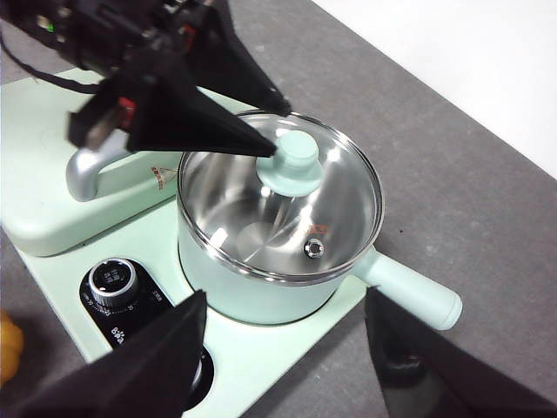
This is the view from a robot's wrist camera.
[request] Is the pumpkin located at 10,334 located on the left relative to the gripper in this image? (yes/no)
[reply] Yes
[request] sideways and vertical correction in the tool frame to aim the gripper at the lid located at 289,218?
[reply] Move 0.3 centimeters right and 5.2 centimeters down.
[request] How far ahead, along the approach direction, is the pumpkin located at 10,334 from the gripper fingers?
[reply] Something like 13.6 centimeters.
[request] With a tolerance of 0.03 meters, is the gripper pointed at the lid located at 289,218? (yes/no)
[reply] No
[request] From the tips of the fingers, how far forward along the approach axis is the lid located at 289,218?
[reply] It's 19.2 centimeters.
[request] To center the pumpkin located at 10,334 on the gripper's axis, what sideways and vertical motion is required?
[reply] Go 20.7 centimeters left and 12.3 centimeters down.
